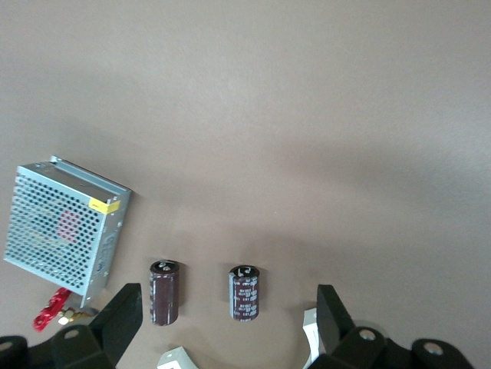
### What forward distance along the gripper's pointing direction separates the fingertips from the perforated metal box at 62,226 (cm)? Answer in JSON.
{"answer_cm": 12.9}

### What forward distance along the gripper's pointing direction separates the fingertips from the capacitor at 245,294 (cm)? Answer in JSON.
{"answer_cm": 11.8}

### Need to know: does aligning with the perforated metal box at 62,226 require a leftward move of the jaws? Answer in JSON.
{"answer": true}

